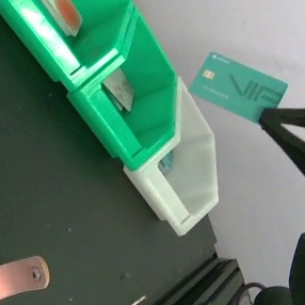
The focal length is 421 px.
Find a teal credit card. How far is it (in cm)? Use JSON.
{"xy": [238, 87], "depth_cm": 42.1}
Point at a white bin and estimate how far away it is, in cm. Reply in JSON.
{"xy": [188, 176], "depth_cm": 59.3}
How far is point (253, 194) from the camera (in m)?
0.751
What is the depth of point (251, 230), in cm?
74.7
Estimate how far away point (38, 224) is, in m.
0.352
